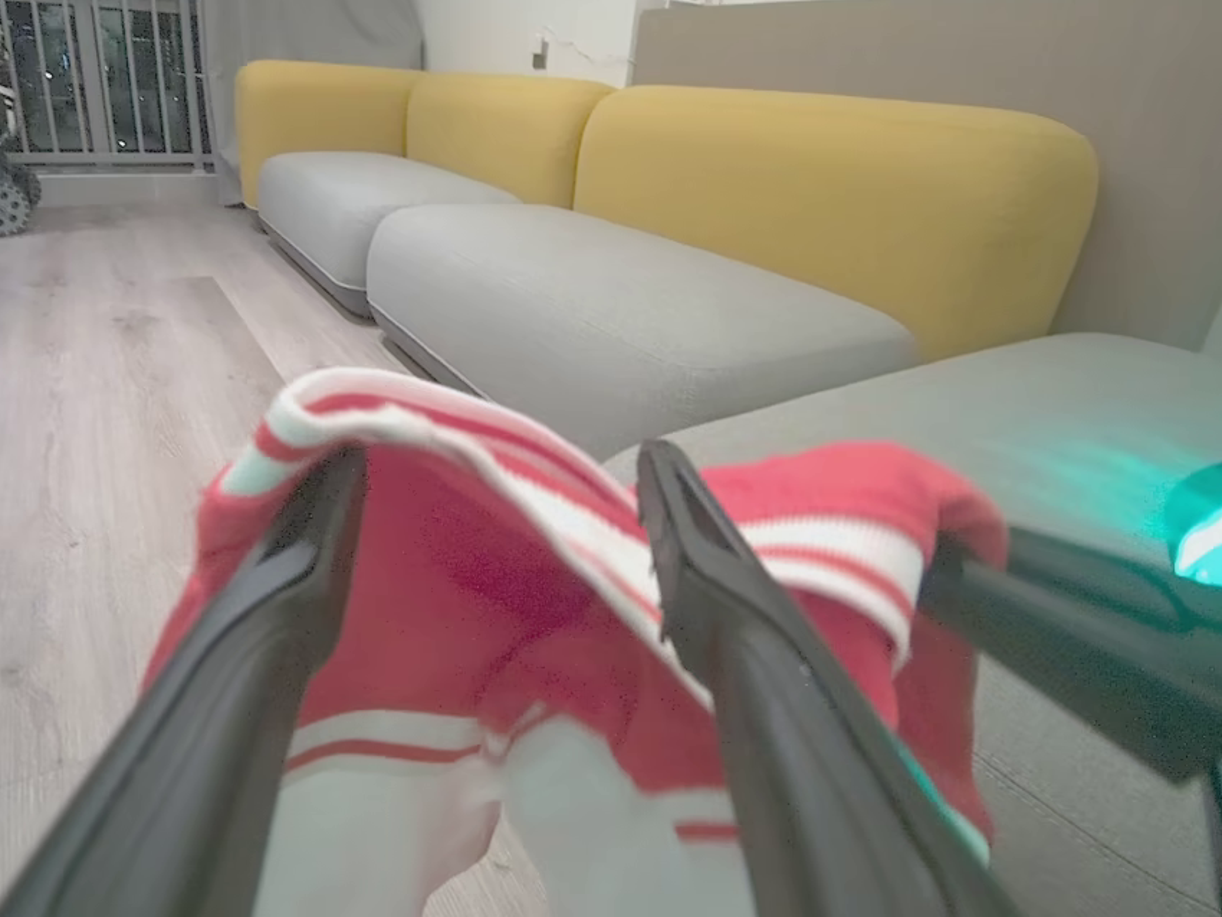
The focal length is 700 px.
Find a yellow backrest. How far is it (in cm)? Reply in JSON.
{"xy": [909, 203], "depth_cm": 119.6}
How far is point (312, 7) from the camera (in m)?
3.347
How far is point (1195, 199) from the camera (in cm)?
106.3
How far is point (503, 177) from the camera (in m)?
2.321
